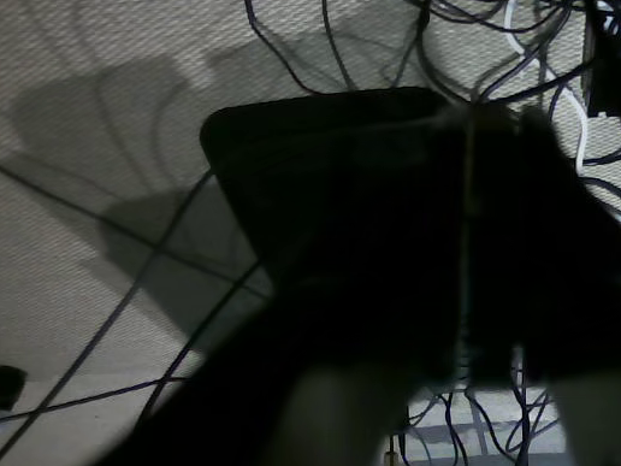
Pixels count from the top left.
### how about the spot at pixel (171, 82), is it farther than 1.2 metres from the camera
no

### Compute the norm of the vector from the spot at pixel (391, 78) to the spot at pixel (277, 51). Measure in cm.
They're about 12.9 centimetres apart.

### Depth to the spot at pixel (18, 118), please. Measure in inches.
Roughly 36.0 inches from the viewpoint.

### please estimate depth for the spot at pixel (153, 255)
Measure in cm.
Approximately 105.6 centimetres.

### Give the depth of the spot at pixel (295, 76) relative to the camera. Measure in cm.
About 77.7 centimetres from the camera.

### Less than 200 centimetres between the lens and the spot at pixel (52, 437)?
yes

